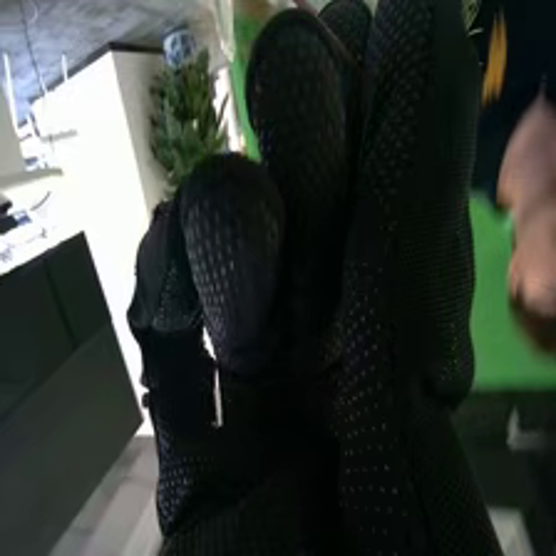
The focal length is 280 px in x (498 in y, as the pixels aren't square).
1. At what distance from the camera does pixel (204, 142) appear, in centimeters?
288
2. Can you tell how far pixel (140, 452) is from the camera, in centimeters?
317
3. Distance of pixel (90, 157) from the lens, in centimeters?
268
4. What's the depth to pixel (122, 197), in centimeters?
271
